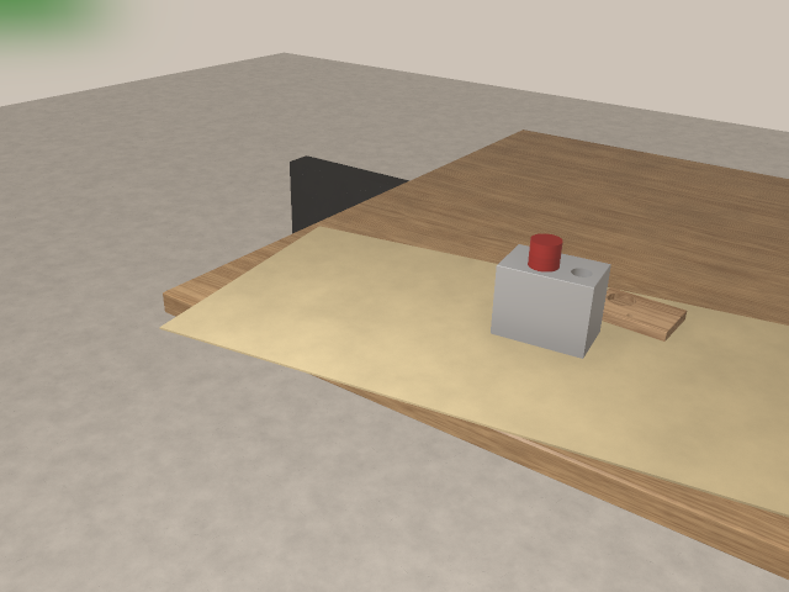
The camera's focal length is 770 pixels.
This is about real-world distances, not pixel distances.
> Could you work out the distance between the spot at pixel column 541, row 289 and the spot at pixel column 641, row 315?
around 140 mm
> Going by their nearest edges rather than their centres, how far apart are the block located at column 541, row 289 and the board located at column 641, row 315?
around 23 mm
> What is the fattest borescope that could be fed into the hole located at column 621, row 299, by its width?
around 31 mm
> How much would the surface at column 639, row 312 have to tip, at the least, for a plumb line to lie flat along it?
around 90 deg
